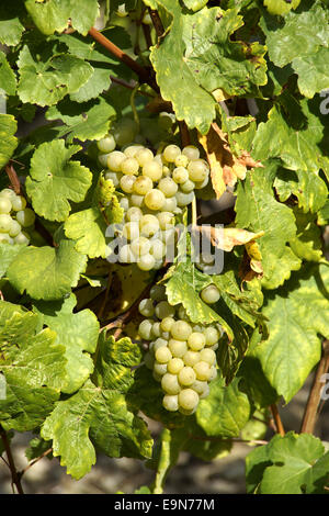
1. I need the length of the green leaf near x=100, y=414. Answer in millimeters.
Around 148 millimeters long.
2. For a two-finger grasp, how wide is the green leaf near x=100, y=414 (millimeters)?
Close to 100 millimeters.
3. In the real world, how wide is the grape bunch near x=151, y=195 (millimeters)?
It measures about 111 millimeters.
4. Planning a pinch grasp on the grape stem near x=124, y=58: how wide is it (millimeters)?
About 9 millimeters, judging by the image.
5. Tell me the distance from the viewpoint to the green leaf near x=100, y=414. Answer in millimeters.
It's 978 millimeters away.
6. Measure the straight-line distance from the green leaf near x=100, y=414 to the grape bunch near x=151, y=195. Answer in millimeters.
I'd say 236 millimeters.
